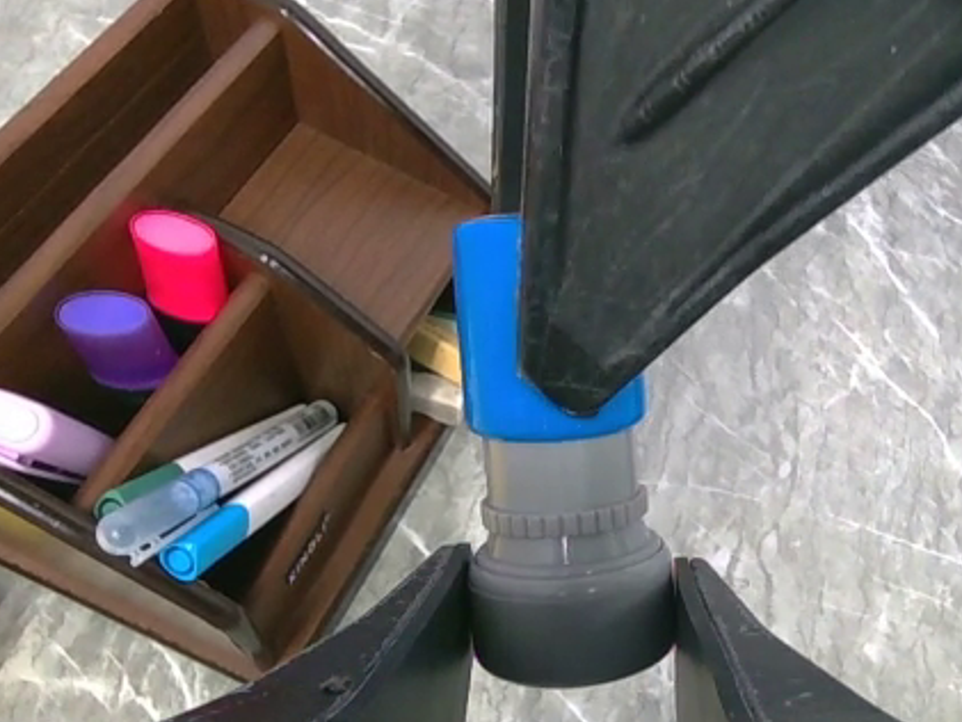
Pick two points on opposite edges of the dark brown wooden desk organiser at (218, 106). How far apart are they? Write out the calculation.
Real size: about 22.0 cm
Opposite edges: (27, 574), (335, 42)
Size in pixels = sqrt((335 - 27)^2 + (574 - 42)^2) = 615 px
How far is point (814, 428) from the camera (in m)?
0.433
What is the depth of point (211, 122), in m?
0.287
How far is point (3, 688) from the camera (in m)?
0.323
